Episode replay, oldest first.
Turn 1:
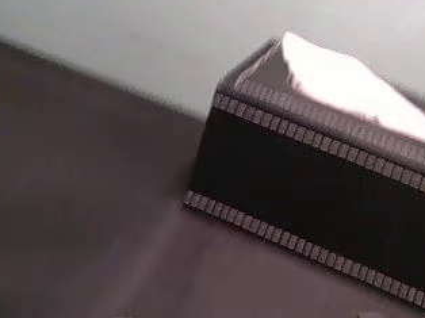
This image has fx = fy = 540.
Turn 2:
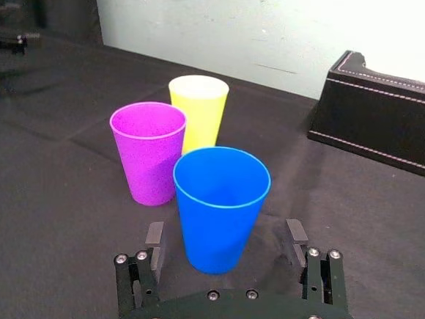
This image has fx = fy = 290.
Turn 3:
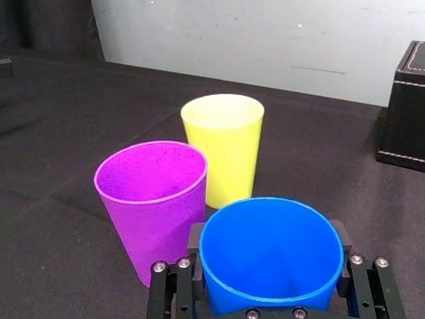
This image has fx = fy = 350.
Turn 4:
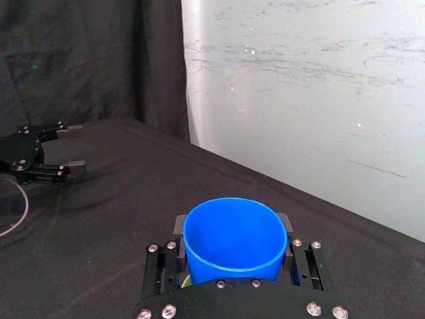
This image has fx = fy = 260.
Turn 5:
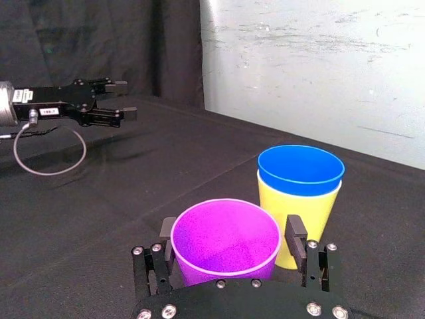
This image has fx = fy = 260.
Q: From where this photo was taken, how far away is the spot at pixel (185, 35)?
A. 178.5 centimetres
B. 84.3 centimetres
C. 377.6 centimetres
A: B
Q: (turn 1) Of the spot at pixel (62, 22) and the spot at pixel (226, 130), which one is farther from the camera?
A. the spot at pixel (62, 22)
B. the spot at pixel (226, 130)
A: A
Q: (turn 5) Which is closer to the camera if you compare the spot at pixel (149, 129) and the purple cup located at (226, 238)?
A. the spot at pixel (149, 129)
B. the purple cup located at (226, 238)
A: B
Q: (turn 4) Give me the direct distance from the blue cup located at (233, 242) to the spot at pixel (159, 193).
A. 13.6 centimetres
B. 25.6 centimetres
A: B
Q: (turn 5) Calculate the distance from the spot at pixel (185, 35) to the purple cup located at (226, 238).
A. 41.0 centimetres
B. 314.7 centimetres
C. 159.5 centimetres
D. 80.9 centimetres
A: D
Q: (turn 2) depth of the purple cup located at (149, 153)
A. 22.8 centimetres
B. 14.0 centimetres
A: A
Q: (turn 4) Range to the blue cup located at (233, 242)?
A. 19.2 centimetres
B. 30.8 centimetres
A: A
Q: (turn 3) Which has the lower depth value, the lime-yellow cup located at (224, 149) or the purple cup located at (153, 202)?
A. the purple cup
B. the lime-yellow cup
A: A
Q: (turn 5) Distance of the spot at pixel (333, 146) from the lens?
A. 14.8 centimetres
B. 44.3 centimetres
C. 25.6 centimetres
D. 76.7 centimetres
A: B
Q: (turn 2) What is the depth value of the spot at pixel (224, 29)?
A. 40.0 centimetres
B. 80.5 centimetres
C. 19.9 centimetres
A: B
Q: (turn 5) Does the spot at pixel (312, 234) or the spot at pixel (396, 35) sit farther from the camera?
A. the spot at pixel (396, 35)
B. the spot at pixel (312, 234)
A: A
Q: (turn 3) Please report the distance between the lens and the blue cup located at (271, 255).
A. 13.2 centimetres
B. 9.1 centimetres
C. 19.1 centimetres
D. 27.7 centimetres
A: C
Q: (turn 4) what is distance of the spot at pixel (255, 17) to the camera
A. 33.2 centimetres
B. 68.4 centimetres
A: B
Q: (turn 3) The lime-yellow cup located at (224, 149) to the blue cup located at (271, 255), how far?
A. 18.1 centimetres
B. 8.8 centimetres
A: B
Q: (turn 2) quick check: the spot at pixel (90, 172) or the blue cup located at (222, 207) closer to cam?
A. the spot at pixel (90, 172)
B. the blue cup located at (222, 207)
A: B
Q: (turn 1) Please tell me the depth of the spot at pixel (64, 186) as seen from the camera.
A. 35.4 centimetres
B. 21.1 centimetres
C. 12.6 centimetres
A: A
